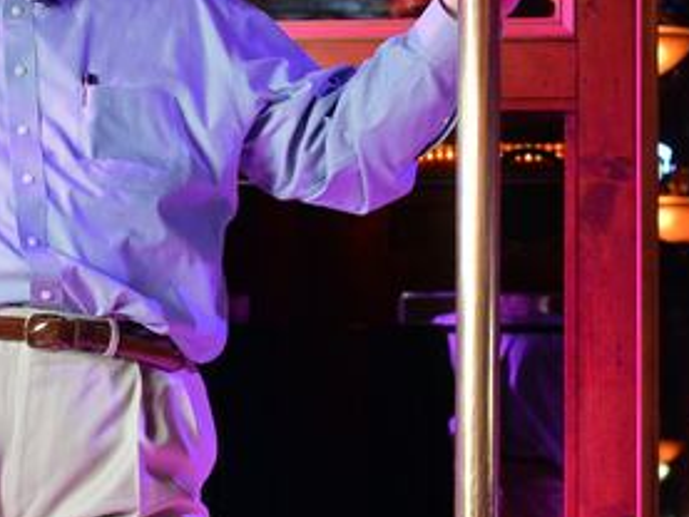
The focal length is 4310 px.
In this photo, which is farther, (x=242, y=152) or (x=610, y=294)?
(x=610, y=294)

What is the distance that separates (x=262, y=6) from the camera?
333 inches

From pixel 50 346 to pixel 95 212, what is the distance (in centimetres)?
21

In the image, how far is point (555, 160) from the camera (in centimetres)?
904

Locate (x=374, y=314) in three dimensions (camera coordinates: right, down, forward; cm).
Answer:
(7, 12, 944)

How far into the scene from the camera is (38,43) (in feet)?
17.3

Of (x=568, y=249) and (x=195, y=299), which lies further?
(x=568, y=249)

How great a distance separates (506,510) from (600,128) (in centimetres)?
129

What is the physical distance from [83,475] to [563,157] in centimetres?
401

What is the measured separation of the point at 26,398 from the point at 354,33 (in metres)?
3.51

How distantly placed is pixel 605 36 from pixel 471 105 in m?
3.88

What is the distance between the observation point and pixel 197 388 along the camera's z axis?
208 inches

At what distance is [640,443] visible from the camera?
822 cm

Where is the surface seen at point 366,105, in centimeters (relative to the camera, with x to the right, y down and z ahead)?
(3, -19, 525)

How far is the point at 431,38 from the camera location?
5075mm

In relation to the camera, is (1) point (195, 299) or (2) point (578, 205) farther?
(2) point (578, 205)

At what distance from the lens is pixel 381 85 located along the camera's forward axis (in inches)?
205

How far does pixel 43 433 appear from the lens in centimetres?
495

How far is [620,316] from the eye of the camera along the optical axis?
8.25 meters

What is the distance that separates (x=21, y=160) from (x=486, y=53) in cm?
81

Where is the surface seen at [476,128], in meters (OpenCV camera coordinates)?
(0.14, -0.13, 4.46)
